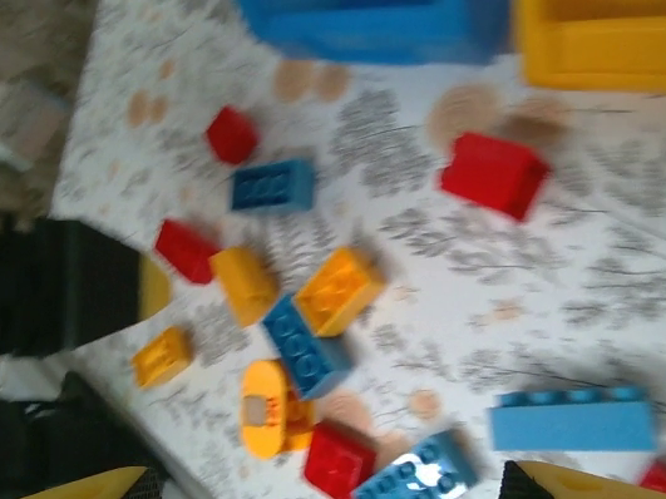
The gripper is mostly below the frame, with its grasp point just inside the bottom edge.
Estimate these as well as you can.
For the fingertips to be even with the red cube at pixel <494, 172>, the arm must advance 0.163 m.
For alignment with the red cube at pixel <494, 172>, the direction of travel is right.
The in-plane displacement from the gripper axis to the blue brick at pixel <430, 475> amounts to 0.054 m right and 0.117 m down.
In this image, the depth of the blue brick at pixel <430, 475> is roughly 0.252 m.
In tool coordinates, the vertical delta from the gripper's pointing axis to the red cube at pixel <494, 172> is 0.029 m up.
